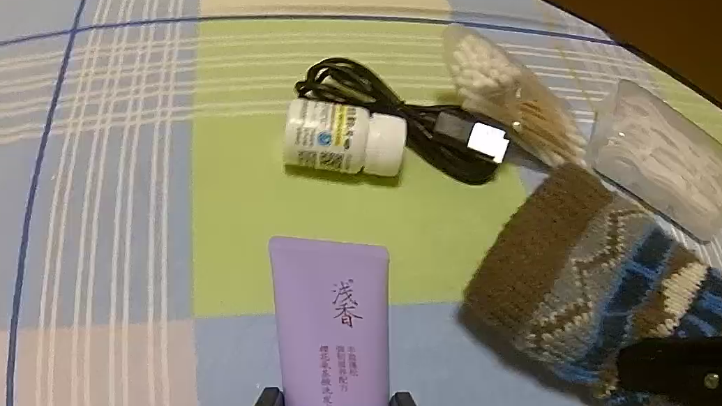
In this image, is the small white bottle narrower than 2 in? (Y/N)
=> Y
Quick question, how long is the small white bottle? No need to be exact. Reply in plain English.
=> The estimated length of the small white bottle is 2 in.
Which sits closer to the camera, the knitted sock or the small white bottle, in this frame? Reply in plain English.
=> Of the knitted sock and the small white bottle, the lower depth value goes to the knitted sock.
